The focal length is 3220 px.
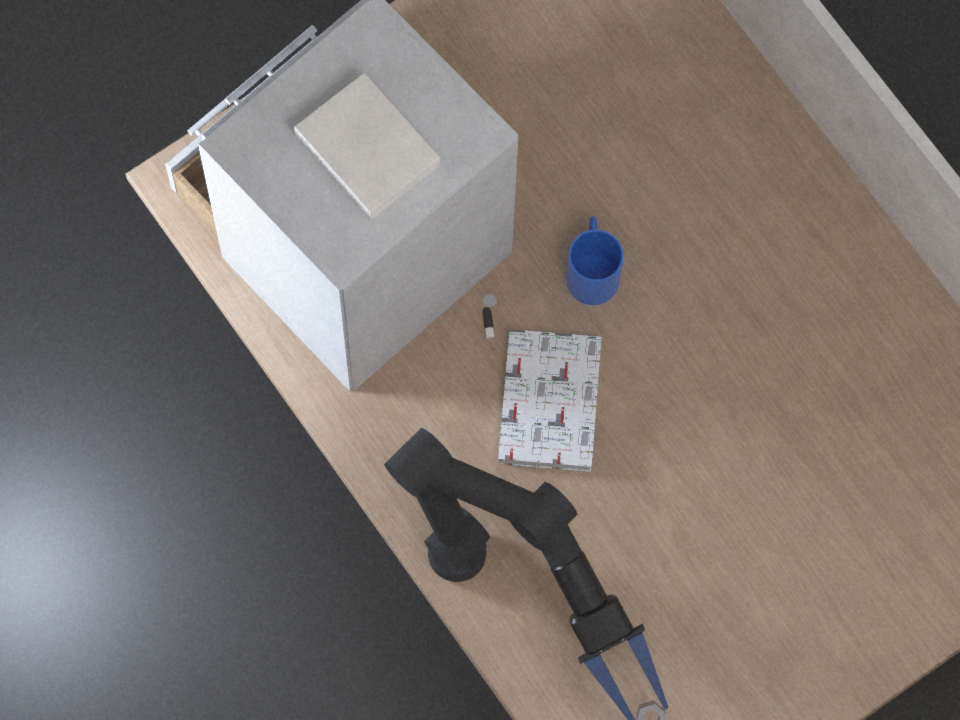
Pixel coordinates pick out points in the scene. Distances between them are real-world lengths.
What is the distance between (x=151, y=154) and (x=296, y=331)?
85.9 centimetres

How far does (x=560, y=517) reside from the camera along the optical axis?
4.481 meters

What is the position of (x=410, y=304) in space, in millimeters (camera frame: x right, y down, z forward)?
(-101, -81, 4692)

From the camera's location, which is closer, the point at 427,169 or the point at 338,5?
the point at 427,169

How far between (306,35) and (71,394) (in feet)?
3.737

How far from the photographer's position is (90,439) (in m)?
5.431

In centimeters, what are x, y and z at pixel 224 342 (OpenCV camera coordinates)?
(-43.6, -3.0, 548.2)

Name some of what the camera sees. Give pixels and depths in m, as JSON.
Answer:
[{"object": "mug", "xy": [594, 266], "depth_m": 4.890}, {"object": "box", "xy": [367, 146], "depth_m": 4.396}]

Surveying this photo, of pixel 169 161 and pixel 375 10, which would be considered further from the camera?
pixel 169 161

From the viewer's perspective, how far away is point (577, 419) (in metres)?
4.793

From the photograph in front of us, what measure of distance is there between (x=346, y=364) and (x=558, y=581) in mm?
472

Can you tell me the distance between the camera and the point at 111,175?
18.271 feet

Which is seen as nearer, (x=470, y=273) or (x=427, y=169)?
(x=427, y=169)

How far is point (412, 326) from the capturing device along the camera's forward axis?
479.8 cm

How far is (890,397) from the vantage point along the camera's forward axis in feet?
15.871

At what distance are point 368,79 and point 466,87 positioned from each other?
0.139 meters

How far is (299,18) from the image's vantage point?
565.8cm

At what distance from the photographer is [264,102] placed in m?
4.449
